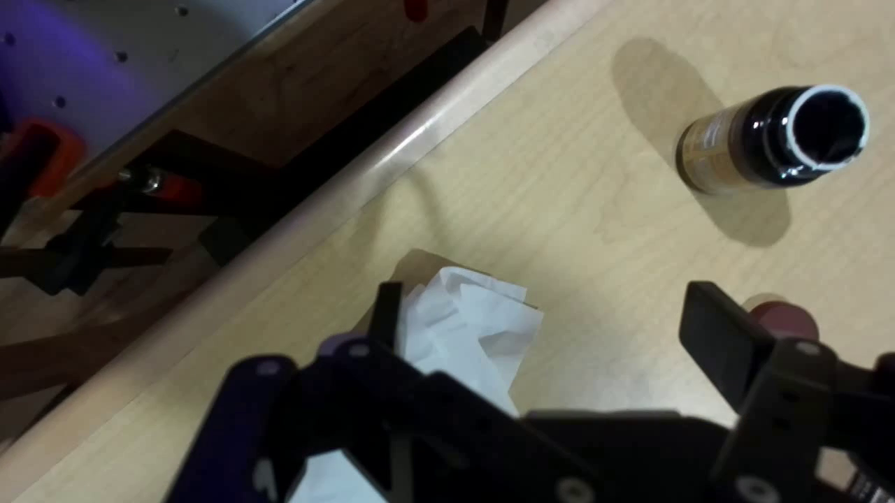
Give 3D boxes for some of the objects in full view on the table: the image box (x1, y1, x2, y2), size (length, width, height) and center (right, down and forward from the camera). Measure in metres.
dark glass bottle: [676, 85, 869, 194]; [0.044, 0.041, 0.087]; [0.152, -0.051, 0.256] m

